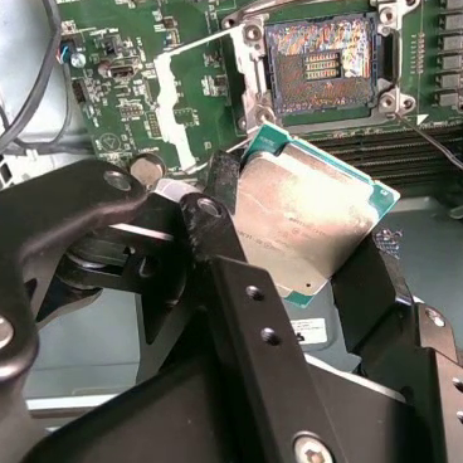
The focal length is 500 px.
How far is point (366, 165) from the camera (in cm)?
30.9
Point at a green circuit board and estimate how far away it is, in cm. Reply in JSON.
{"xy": [136, 0], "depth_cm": 25.8}
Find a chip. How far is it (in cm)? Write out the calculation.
Location: (321, 62)
Edge pixels: (270, 69), (375, 59)
Size in the image = sqrt((375 - 270)^2 + (69 - 59)^2) = 105 px
Physical size: about 5.8 cm
Distance = focal length * physical size / size in the image = 500 * 5.8 / 105 = 27.6 cm
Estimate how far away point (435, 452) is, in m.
0.079
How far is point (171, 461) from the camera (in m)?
0.063
